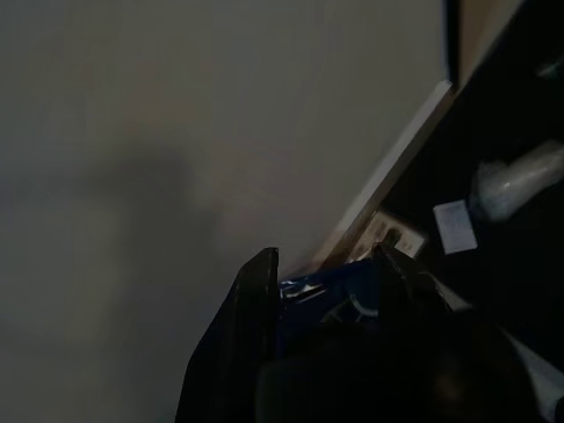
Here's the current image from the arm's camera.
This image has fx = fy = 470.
Is point (201,30) or point (110,323) the nearer one?
=> point (201,30)
distance from camera to point (231,46)? [metres]
=> 0.309
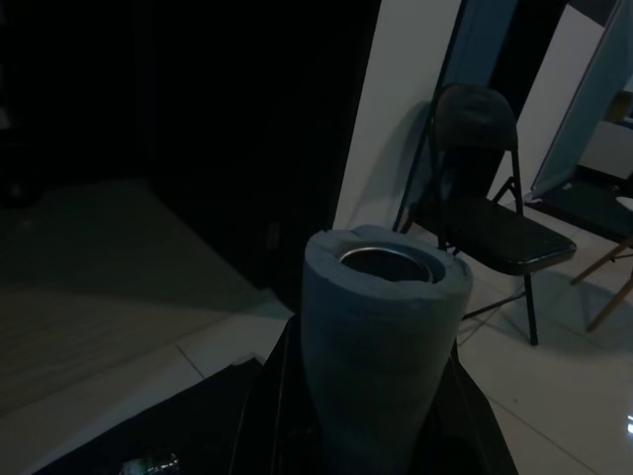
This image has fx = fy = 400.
Is point (357,219) or point (127,453) the nearer one?
=> point (127,453)
distance from camera to point (518,412)? [metres]
=> 0.939
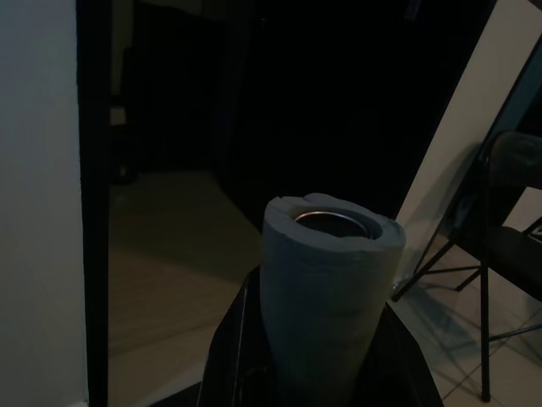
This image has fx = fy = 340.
Is point (27,337) or point (83,366) the nearer one?
=> point (27,337)
distance from camera to point (279,303)? [metres]
=> 0.062
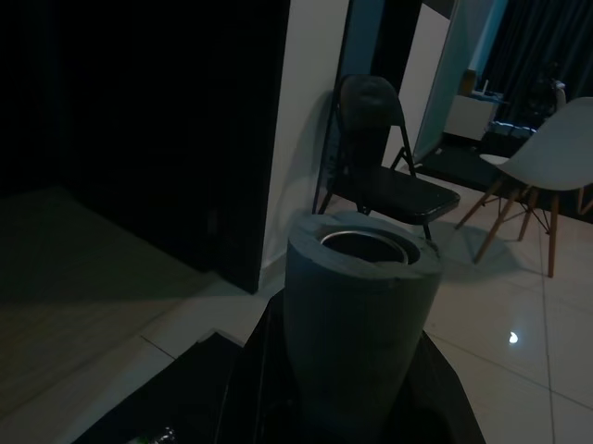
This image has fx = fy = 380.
Is point (447,366) or point (330,94) the nearer one?
=> point (447,366)
distance from camera to point (100,376)? [metres]
=> 0.840
